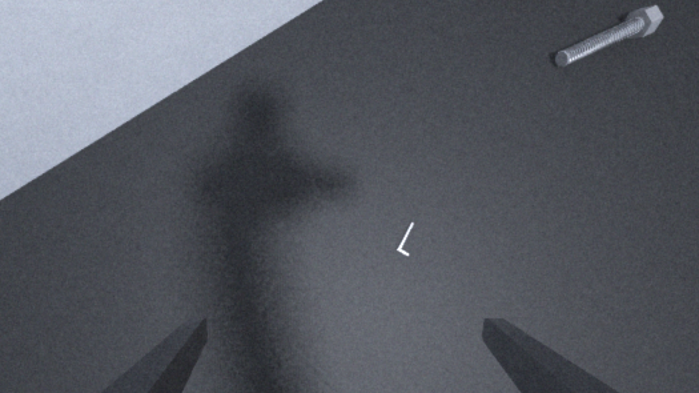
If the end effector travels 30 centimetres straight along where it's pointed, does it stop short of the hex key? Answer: No
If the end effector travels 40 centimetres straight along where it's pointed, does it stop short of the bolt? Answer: No
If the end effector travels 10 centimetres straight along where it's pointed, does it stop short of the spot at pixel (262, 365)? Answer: Yes
